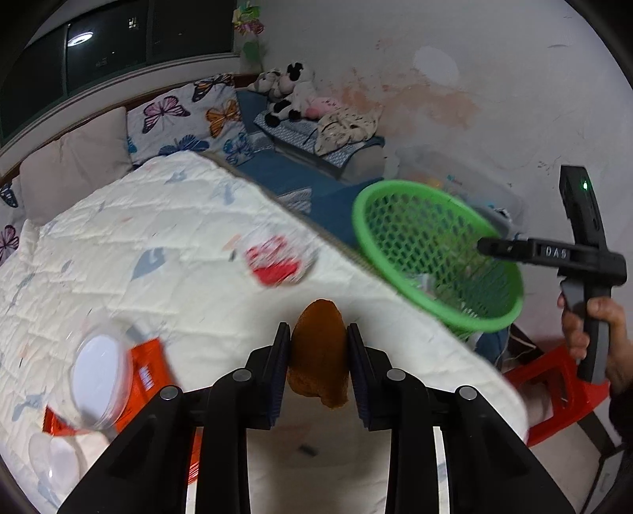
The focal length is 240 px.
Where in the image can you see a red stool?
(554, 390)

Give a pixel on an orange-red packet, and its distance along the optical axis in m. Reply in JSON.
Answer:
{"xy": [148, 372], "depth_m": 0.130}

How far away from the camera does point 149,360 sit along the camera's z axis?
0.452 feet

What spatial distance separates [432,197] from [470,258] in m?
0.13

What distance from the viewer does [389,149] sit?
0.96m

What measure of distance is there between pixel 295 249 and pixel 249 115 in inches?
49.19

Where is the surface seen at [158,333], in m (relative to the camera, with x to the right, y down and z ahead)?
(-0.127, 0.052, 0.163)

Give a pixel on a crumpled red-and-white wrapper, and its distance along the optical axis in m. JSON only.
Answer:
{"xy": [279, 263], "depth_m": 0.181}

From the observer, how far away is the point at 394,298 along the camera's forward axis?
0.21 metres

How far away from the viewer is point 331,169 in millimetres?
971

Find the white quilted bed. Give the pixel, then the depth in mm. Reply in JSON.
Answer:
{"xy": [166, 222], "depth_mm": 258}

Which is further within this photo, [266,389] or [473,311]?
[473,311]

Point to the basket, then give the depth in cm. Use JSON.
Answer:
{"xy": [431, 253], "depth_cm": 43.2}

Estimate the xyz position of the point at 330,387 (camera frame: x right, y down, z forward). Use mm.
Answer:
(6, 51, 96)

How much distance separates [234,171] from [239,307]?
0.917 feet

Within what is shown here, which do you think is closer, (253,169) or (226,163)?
(226,163)

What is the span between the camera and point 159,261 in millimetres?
214

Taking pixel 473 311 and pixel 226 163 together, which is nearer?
pixel 473 311

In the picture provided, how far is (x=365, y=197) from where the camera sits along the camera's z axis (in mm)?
302

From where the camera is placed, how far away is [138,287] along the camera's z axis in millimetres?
189

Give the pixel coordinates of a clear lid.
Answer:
[101,380]

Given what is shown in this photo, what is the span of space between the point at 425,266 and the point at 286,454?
427mm

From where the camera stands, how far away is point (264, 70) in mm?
1199
